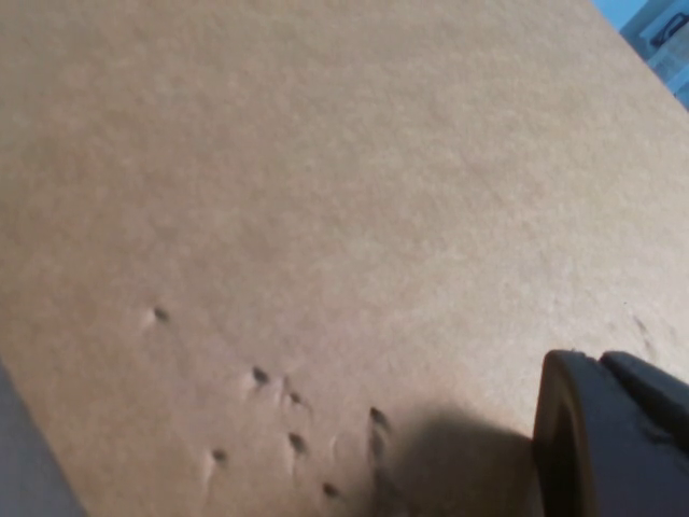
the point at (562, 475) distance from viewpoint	4 inches.
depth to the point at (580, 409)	4 inches.
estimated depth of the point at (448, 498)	4 inches.
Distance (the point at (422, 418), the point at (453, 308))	1 inch.
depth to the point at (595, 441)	3 inches.
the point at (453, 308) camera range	5 inches.
